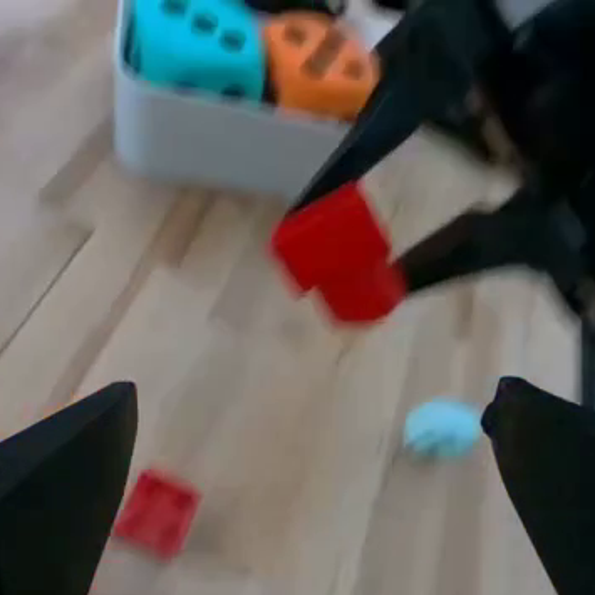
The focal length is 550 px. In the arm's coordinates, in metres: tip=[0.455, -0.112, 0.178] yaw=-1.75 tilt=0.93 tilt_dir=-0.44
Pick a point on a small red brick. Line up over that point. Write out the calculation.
Small red brick: at (156, 507)
Spot straight below the gripper: (165, 529)
Offset right in the picture ≈ -0.005 m
Offset up in the picture ≈ 0.009 m
Picture right, in the arm's axes = (cos(yaw), sin(yaw)) = (cos(-1.75), sin(-1.75)) = (-0.178, -0.984)
Picture up, in the arm's axes = (-sin(yaw), cos(yaw)) = (0.984, -0.178)
Move = offset right × picture right + offset up × picture up = -0.005 × (-0.178, -0.984) + 0.009 × (0.984, -0.178) = (0.010, 0.003) m
Target = tip + move = (0.455, -0.112) + (0.010, 0.003) = (0.465, -0.109) m
Distance to move = √(0.010² + 0.003²) = 0.010 m
Lined up before moving (within 0.02 m)? 0.010 < 0.02, so yes
